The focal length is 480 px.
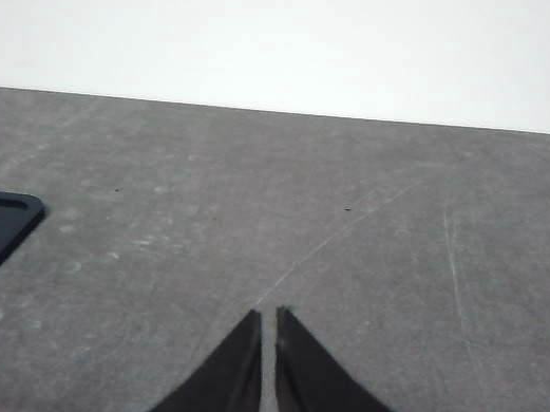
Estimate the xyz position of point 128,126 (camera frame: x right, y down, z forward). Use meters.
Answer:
(-0.188, -0.102, 0.611)

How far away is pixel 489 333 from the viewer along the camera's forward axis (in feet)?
1.08

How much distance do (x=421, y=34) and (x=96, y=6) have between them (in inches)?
17.12

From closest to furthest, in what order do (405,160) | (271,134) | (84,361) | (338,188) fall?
(84,361), (338,188), (405,160), (271,134)

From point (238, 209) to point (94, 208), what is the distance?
0.425 ft

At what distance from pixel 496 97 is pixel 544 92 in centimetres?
6.3

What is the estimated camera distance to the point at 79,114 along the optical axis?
2.087 ft

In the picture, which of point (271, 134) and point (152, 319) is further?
point (271, 134)

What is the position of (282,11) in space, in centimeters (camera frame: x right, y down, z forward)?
(1.0, -25.7, 63.3)

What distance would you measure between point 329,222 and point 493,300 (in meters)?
0.15

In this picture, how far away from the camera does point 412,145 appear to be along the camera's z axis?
639 millimetres

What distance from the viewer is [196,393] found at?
0.269 feet

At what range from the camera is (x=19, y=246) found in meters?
0.37

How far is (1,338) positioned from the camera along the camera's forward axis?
0.29 meters

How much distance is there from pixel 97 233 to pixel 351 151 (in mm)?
332

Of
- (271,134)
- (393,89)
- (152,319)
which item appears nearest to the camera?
(152,319)

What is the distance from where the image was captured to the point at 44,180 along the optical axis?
1.535ft

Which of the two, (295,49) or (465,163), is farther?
(295,49)

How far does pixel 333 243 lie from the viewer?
41.2cm

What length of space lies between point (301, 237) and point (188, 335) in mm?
148

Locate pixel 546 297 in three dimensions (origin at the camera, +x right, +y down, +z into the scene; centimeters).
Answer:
(20.7, 7.0, 36.9)

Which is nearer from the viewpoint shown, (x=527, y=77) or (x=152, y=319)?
(x=152, y=319)

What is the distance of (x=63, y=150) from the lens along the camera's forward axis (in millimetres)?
532
